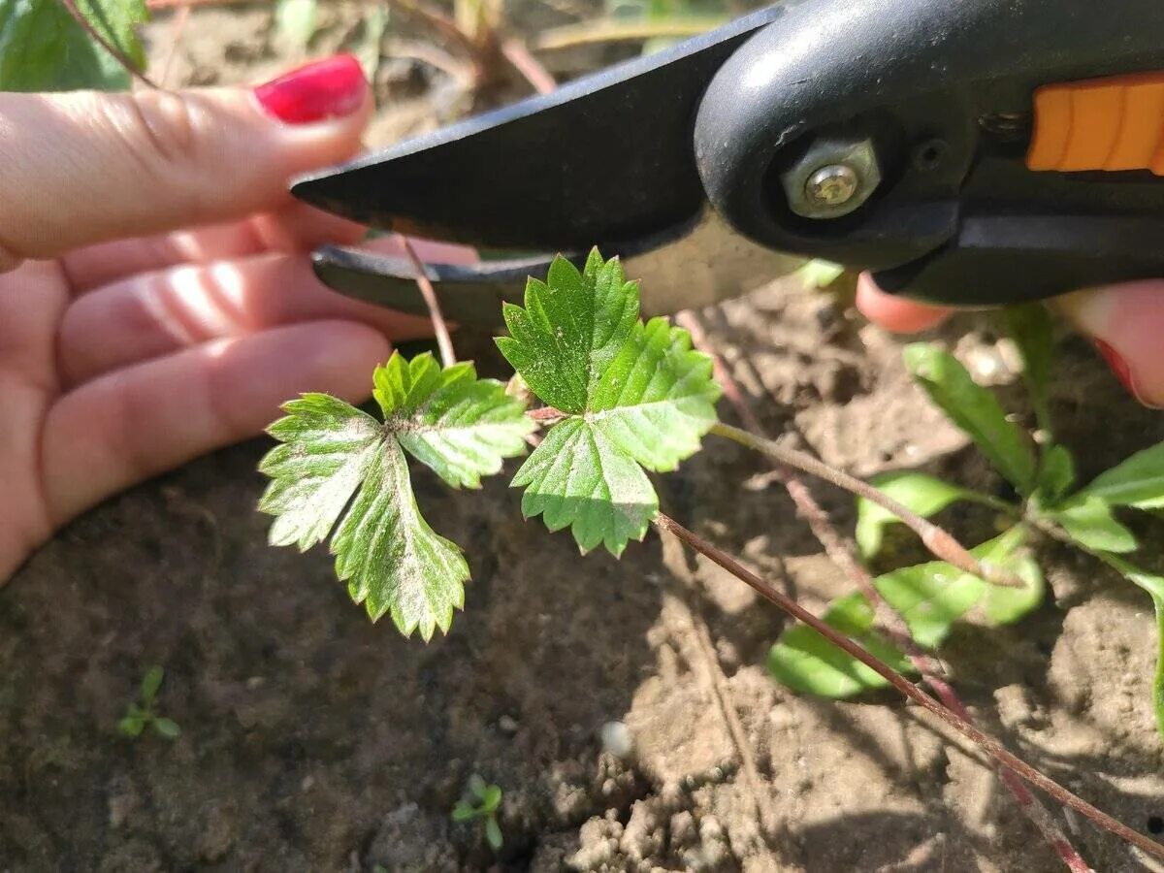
Straight-line distance, the small green sprout seen at (147, 710) to the lower blade seen at (489, 284) (centimetres)?
=> 7.4
Compute the real length of the lower blade seen at (489, 284). Report lengths in centimetres.
=> 6.3
What's the physical length of the green leaf seen at (604, 401) (centimetres)?
=> 3.4
How far back from the lens is the leaf stem seen at (874, 496) (centimetres)?
=> 15.4
